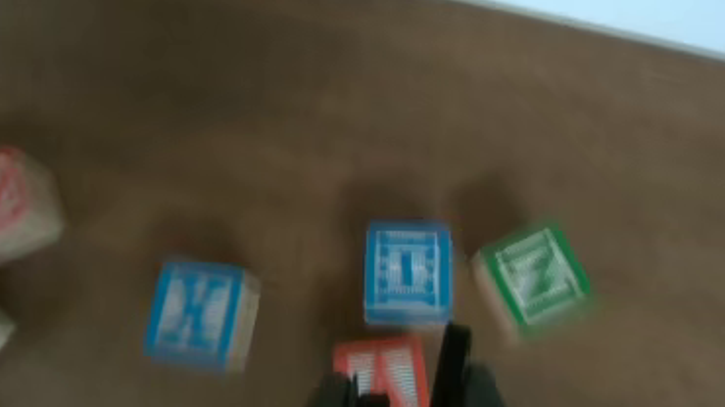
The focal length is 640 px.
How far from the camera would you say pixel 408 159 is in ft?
0.882

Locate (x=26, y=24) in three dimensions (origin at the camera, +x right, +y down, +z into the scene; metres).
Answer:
(-0.158, -0.085, 0.295)

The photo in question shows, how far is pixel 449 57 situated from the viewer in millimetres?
280

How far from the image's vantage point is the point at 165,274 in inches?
9.02

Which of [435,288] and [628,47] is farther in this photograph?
[628,47]

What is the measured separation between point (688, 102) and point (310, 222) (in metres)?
0.170

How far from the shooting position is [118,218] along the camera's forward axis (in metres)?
0.269

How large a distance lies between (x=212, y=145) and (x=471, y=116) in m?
0.112

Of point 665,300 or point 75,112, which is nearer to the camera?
point 665,300

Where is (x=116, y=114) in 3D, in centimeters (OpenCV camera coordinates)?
(-10.9, -4.0, 28.1)

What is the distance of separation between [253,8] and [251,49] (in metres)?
0.022

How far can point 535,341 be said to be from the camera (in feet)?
0.814

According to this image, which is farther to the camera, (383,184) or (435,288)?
(383,184)

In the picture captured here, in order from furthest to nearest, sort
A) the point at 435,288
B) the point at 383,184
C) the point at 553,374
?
1. the point at 383,184
2. the point at 553,374
3. the point at 435,288

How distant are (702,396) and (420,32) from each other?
186 millimetres

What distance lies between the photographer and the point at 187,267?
0.229 meters

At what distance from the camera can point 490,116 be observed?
0.893 ft

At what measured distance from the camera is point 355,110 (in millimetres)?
276

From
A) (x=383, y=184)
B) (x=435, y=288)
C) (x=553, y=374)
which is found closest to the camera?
(x=435, y=288)

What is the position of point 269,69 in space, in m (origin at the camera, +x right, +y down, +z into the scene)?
(-0.042, -0.060, 0.283)

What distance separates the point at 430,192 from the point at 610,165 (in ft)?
0.251

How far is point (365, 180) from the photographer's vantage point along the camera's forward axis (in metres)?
0.267

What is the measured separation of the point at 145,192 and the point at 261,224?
52 millimetres
